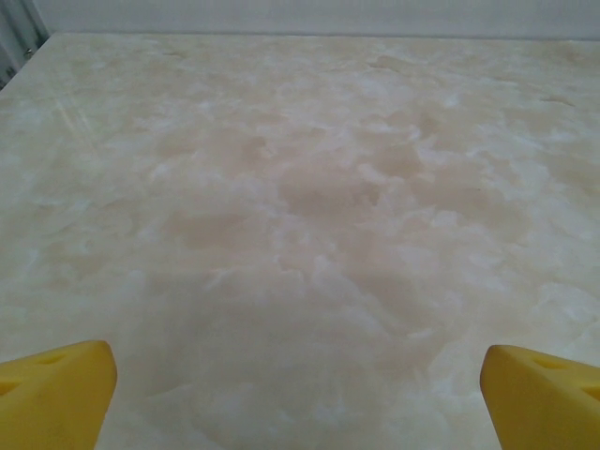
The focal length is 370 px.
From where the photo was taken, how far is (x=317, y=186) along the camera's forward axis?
0.263 meters

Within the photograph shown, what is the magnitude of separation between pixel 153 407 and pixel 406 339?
0.131m

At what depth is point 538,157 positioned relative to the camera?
28.2 centimetres

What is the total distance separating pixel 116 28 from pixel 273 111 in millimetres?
256

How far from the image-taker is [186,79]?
0.350 meters

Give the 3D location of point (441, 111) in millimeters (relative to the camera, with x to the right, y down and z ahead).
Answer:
(128, -102, 318)

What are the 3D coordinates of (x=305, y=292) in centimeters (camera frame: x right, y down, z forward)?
(0.6, 3.7, 21.1)

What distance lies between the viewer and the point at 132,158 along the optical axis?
0.281 meters

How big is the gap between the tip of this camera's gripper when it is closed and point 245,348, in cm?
10.5

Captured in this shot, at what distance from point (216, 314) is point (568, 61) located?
42.3cm

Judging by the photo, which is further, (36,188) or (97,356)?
(36,188)

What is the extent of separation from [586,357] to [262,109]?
27.9 centimetres

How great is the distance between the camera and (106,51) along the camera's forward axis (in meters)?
0.383

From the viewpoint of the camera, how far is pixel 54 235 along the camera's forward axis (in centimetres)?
23.6

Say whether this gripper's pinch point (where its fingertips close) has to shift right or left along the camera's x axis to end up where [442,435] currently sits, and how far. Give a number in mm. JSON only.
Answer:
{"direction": "right", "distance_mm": 67}

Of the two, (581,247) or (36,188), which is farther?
(36,188)

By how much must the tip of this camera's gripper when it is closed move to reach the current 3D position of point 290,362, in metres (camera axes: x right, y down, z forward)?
(-0.003, 0.034, 0.094)

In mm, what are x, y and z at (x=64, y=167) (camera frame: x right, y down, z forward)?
(-173, -46, 275)

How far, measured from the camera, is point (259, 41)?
39.5cm

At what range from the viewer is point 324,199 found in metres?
0.256

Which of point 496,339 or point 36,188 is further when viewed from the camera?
point 36,188

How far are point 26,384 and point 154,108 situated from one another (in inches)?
11.58

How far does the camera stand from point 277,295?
8.27 inches

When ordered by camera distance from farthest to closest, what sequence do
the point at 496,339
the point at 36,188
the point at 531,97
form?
the point at 531,97, the point at 36,188, the point at 496,339

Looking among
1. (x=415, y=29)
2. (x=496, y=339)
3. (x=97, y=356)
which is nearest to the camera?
(x=97, y=356)

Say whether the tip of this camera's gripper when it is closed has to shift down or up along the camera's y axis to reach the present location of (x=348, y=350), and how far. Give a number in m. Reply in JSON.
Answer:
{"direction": "down", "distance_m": 0.029}
